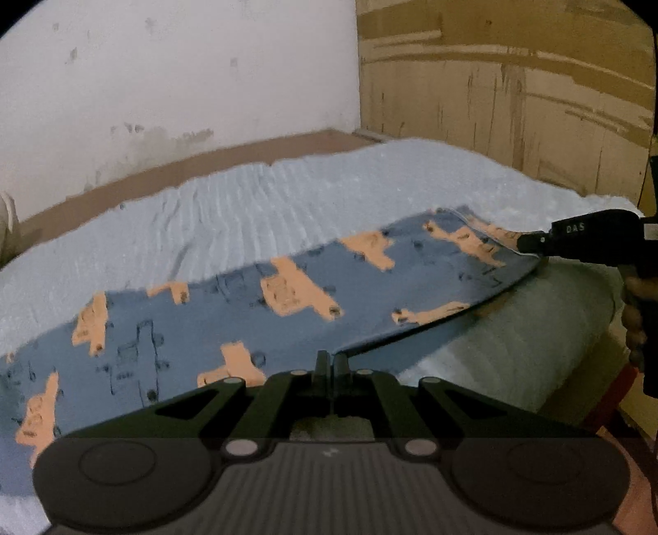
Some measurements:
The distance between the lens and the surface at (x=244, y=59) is 1066 millimetres.
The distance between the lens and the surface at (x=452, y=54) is 724 millimetres.
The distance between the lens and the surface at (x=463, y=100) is 786 millimetres.
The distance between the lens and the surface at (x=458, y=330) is 206 millimetres.
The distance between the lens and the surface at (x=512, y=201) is 413 millimetres.
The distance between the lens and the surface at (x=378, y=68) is 1117 millimetres.
